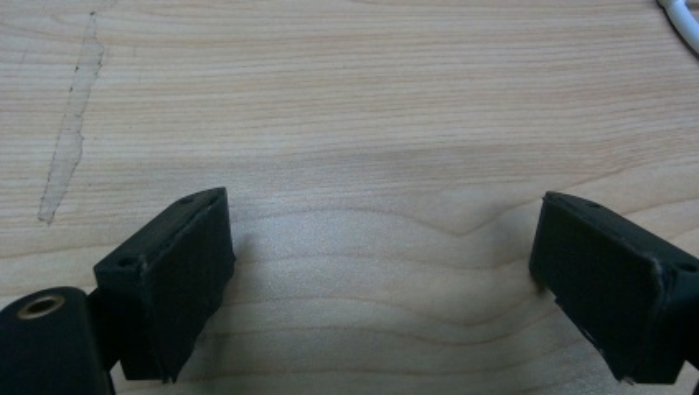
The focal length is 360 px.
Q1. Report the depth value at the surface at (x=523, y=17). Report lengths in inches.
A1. About 6 inches

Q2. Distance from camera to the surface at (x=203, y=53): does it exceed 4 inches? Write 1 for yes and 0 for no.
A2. 1

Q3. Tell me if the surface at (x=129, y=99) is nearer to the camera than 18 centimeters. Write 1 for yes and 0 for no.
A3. 1

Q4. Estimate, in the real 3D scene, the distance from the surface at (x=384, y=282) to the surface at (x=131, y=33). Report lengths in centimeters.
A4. About 15 centimeters

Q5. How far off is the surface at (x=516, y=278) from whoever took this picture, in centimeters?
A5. About 11 centimeters

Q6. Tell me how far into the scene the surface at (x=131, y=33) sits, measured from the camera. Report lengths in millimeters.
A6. About 149 millimeters

